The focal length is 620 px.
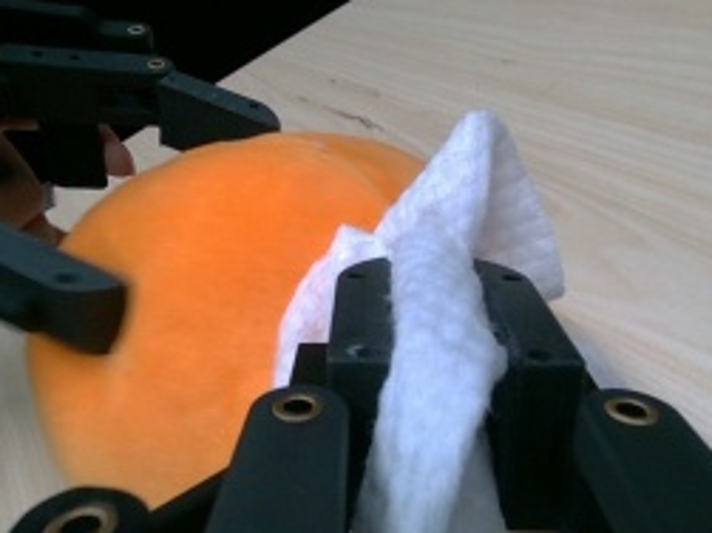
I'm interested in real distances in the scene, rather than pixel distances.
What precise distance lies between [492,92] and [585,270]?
0.486ft

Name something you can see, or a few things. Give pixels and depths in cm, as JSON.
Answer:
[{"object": "white textured cloth", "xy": [446, 307], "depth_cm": 8.4}]

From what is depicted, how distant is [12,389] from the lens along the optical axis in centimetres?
28.3

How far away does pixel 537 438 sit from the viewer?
0.241 ft

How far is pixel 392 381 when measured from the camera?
7.5cm

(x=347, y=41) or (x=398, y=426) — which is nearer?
(x=398, y=426)

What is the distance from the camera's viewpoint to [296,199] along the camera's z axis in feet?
0.412

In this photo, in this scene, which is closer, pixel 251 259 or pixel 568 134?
pixel 251 259

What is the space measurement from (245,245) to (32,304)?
0.049 m

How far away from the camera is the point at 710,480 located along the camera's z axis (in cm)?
5.6

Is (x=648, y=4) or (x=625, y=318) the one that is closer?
(x=625, y=318)

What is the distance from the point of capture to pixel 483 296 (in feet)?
0.301

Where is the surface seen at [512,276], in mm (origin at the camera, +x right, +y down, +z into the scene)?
(24, 2, 96)

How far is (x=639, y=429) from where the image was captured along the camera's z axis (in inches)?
2.51

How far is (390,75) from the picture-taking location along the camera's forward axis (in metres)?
0.388

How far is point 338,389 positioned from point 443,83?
0.308 m

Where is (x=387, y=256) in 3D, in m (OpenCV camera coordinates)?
(0.005, -0.002, 0.105)

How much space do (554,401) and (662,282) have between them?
0.147 m
